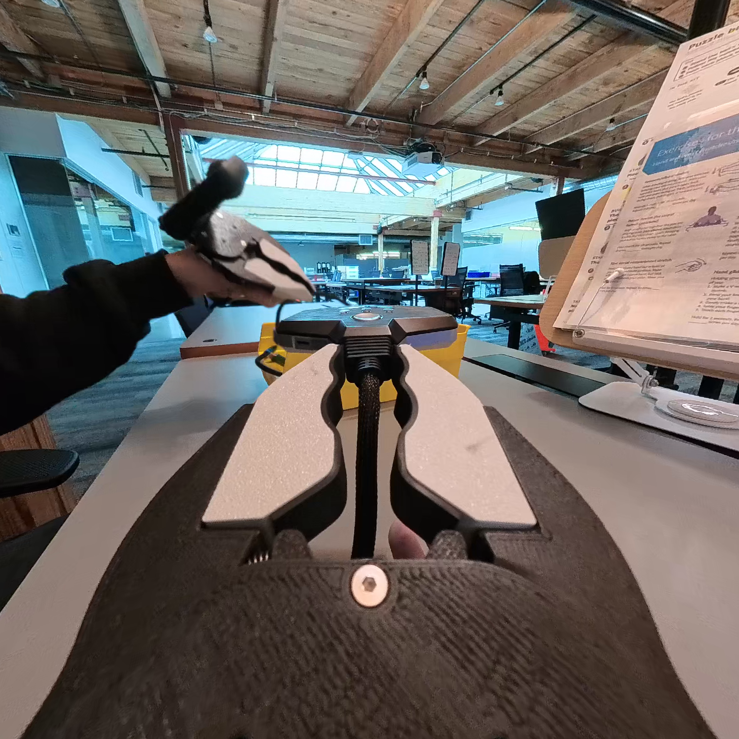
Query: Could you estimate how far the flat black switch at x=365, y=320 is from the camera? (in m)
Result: about 0.16 metres
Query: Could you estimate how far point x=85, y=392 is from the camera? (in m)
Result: about 2.67 metres
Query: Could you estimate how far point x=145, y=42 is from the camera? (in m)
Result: about 3.09 metres
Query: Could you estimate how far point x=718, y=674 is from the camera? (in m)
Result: about 0.14 metres
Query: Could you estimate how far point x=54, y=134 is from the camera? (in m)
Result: about 3.82 metres
